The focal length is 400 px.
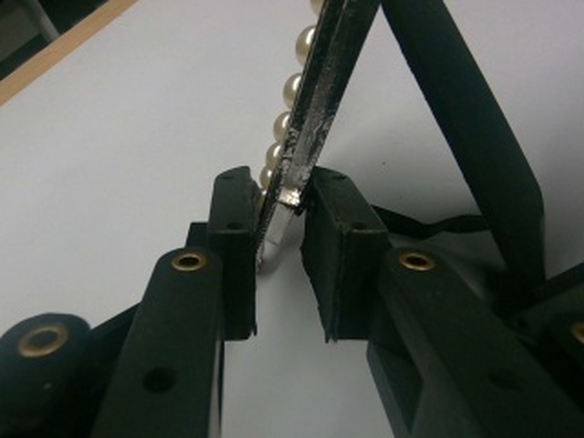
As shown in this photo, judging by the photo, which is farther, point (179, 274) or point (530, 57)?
point (530, 57)

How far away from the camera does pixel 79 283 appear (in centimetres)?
19.4

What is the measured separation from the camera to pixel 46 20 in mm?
1476

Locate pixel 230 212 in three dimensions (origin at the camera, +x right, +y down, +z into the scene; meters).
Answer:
(-0.014, -0.001, 0.090)

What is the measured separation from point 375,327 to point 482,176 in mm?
67

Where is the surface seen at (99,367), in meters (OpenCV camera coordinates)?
(-0.031, 0.024, 0.061)

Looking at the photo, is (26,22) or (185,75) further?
(26,22)

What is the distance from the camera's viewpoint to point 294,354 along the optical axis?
0.520 ft

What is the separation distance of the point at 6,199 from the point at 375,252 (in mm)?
263

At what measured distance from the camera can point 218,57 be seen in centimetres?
31.7

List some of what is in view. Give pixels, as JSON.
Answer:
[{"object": "dark angled bar", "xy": [479, 145]}]

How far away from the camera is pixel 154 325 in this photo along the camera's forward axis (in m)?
0.060

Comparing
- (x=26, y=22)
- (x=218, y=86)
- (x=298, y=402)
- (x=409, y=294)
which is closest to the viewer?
(x=409, y=294)

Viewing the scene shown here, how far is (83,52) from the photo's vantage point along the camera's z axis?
14.65 inches

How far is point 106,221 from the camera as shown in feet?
0.718

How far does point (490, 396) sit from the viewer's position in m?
0.052

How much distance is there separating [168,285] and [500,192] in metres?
0.111

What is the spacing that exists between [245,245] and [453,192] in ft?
0.474
